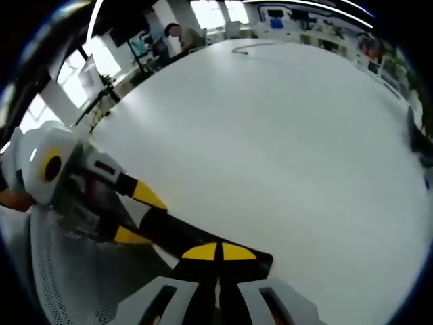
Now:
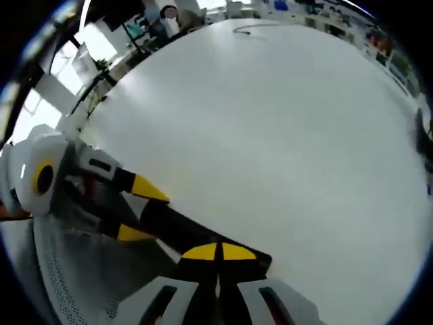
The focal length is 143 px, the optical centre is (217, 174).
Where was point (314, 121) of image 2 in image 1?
[308, 129]
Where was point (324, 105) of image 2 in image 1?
[317, 114]
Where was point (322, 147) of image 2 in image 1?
[316, 152]
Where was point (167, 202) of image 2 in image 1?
[166, 210]
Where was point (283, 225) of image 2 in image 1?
[283, 227]
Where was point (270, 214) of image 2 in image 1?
[269, 217]
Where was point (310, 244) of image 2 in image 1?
[312, 245]
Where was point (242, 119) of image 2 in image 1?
[239, 131]
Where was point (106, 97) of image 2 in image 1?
[110, 113]
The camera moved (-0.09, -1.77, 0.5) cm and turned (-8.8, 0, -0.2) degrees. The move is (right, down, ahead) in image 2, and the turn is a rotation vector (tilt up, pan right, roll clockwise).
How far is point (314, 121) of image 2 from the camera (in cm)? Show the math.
Match in image 1: (308, 129)
Lens distortion: too large to triangulate
Depth by eye ~ 15.4 cm
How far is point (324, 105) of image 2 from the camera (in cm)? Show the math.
Match in image 1: (317, 114)
Lens distortion: too large to triangulate
Depth by eye ~ 15.8 cm
